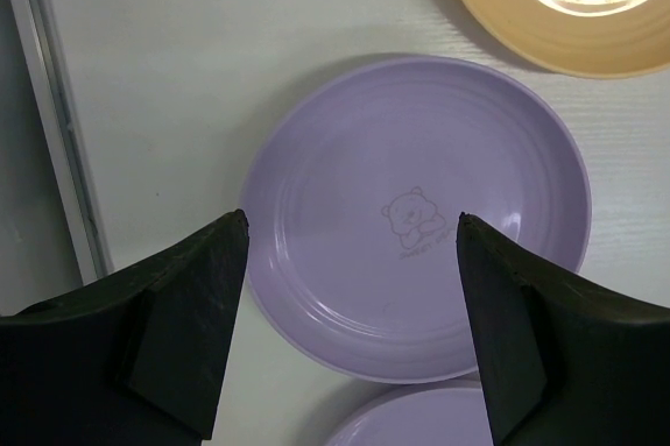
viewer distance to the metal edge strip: 0.286 metres.
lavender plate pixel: <417, 214>
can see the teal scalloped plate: Nope.
